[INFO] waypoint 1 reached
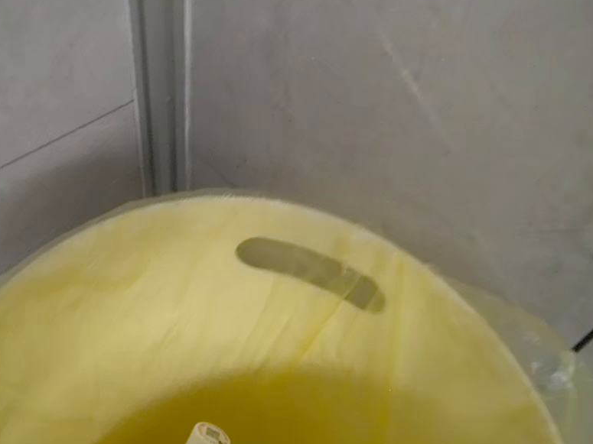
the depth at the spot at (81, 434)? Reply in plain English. In this image, the depth of the spot at (81, 434) is roughly 252 mm.
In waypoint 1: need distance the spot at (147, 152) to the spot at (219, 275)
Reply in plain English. The direct distance between the spot at (147, 152) and the spot at (219, 275) works out to 237 mm.
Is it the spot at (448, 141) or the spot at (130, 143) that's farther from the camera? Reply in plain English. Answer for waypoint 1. Between the spot at (448, 141) and the spot at (130, 143), the object deeper in the scene is the spot at (130, 143).
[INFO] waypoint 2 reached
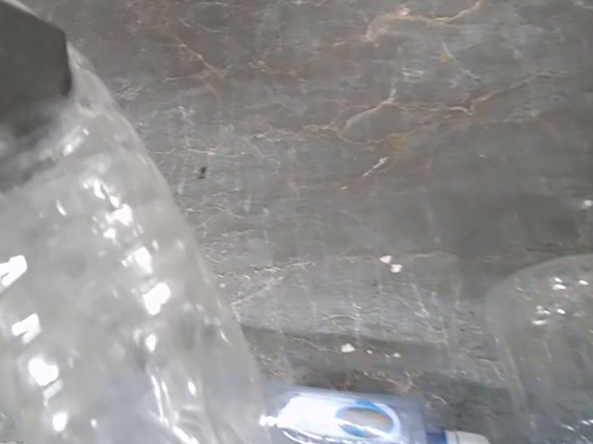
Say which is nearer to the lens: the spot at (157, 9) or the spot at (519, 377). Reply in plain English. For the spot at (157, 9) versus the spot at (519, 377), closer to the camera is the spot at (519, 377).
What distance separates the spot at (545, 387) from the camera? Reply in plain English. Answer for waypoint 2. By my estimate, the spot at (545, 387) is 234 mm from the camera.
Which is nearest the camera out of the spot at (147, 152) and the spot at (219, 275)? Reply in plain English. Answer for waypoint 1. The nearer to the camera, of the spot at (147, 152) and the spot at (219, 275), is the spot at (219, 275).
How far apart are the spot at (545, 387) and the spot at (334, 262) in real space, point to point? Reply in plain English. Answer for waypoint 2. The Euclidean distance from the spot at (545, 387) to the spot at (334, 262) measures 121 mm.
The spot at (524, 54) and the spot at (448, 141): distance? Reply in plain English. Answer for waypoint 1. The spot at (524, 54) and the spot at (448, 141) sit about 56 mm from each other.
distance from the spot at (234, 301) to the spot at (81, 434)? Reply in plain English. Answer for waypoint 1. From the spot at (234, 301) to the spot at (81, 434) it is 104 mm.
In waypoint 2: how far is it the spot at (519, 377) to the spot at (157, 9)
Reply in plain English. The real-world distance between the spot at (519, 377) and the spot at (157, 9) is approximately 339 mm.
